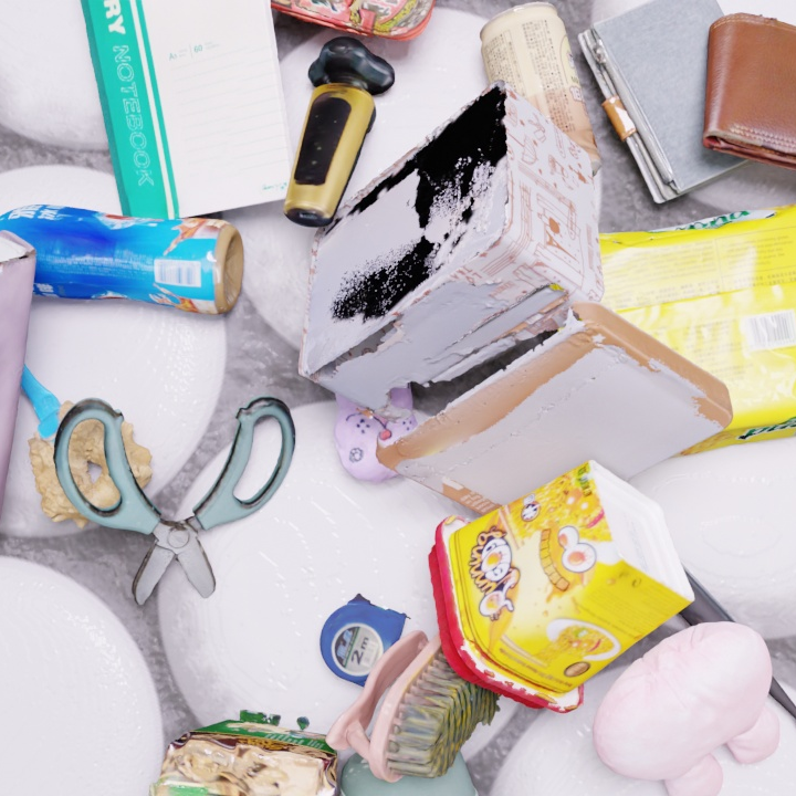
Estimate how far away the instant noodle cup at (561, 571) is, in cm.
61.1
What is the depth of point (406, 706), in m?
0.59
